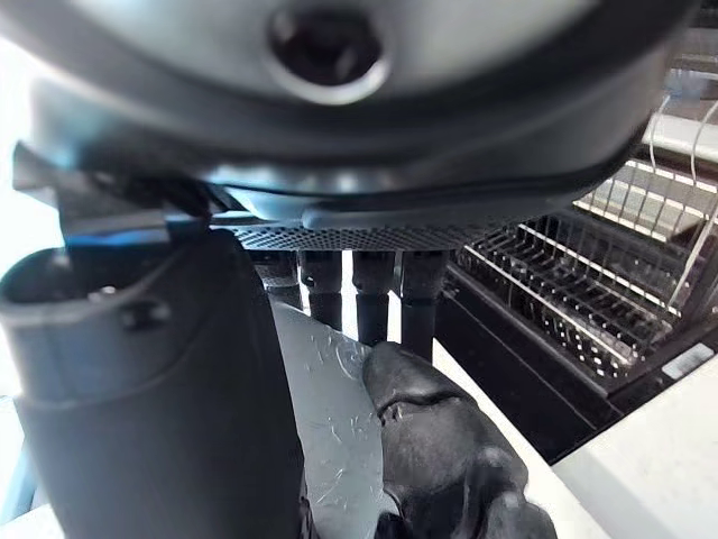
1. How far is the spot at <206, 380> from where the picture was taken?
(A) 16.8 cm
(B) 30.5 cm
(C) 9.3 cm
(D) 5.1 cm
D
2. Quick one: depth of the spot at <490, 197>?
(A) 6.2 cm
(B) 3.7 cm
A
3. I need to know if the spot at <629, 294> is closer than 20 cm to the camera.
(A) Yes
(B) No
B
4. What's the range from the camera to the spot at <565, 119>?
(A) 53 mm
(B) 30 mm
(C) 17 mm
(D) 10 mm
A
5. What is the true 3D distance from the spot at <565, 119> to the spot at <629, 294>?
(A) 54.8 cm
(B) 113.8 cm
A
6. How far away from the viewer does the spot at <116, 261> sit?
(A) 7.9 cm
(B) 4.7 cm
B
